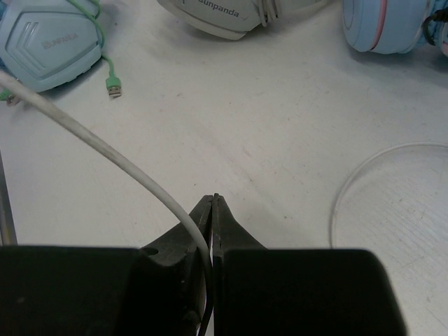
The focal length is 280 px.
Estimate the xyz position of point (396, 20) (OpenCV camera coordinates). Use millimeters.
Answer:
(110, -97, 173)

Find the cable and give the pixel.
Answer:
[103, 146]

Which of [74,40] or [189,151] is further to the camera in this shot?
[74,40]

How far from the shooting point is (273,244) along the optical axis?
180 millimetres

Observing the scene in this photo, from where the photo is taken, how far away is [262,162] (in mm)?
211

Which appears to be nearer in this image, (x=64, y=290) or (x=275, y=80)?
(x=64, y=290)

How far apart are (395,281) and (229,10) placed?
242mm

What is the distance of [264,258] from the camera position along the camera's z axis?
33 mm

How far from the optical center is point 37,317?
2.9 cm

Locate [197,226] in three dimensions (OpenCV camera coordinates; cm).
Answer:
(-1.0, 2.0, 9.9)

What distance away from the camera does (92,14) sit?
0.310 metres

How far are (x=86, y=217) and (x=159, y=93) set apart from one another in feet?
0.461

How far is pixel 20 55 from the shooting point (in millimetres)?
289

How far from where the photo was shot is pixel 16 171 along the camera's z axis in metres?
0.297

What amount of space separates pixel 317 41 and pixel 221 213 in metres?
0.215

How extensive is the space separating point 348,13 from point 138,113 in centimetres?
20.5

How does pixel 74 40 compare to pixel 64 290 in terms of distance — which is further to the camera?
pixel 74 40

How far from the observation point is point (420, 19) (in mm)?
167
